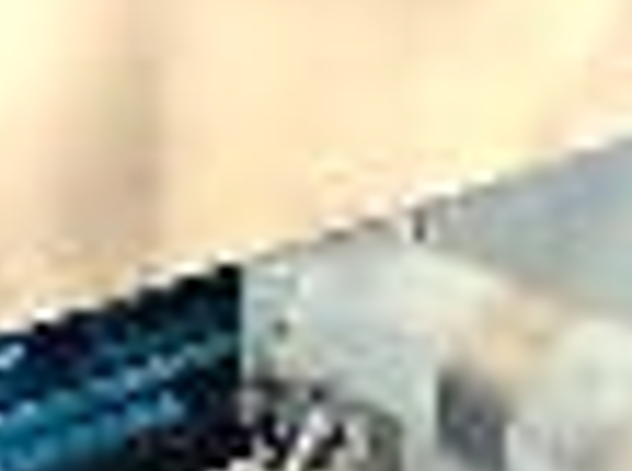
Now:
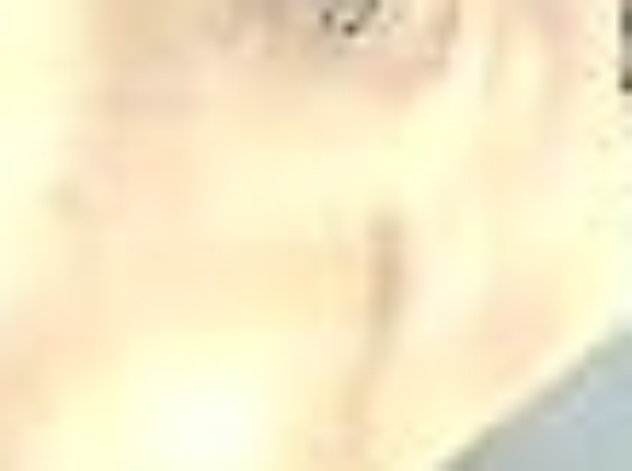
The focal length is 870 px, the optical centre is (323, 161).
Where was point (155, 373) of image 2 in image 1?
out of view
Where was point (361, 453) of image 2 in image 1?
[409, 141]
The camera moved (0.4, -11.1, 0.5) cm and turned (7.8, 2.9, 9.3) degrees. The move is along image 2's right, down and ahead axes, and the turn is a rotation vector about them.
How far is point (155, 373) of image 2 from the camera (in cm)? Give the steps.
Same point in image 1: out of view, so can't triangulate
Depth by eye ≈ 34.7 cm
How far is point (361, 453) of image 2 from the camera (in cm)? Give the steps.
Same point in image 1: (409, 141)
Lens distortion: too large to triangulate
Depth by eye ≈ 45.4 cm
